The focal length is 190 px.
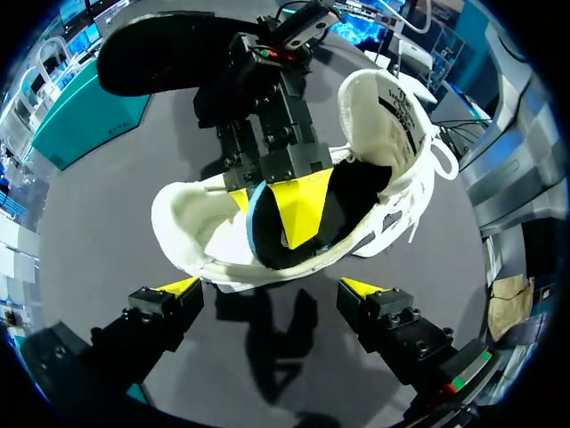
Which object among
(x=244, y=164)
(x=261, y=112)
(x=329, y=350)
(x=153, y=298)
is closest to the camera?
(x=153, y=298)

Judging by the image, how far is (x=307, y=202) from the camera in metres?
0.086

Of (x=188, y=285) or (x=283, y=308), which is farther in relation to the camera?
(x=283, y=308)

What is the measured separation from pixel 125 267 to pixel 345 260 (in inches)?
10.34

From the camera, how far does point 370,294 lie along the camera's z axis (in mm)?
74

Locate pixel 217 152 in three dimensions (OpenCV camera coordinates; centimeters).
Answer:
(-8.0, -7.8, 22.6)

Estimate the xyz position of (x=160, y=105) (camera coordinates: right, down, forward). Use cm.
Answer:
(-22.6, -20.5, 26.2)

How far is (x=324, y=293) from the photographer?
0.576ft

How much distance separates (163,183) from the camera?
0.683 ft

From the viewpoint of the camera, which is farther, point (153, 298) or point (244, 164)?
point (244, 164)

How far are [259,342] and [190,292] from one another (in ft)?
0.378

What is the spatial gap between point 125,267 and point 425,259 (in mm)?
385

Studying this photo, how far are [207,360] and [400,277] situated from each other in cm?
23.7

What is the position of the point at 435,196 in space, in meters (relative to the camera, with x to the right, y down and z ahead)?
(0.249, -0.027, 0.222)

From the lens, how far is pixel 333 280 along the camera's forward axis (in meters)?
0.180

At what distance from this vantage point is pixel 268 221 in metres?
0.099

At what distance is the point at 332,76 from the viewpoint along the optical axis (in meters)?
0.309

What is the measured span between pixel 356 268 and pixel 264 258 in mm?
129

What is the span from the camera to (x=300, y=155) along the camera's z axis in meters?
0.077

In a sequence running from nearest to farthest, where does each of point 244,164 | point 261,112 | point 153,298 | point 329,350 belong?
point 153,298 < point 261,112 < point 244,164 < point 329,350

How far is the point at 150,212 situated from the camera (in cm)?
19.5

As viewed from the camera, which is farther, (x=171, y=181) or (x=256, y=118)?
(x=256, y=118)

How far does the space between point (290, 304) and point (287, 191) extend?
0.133 metres
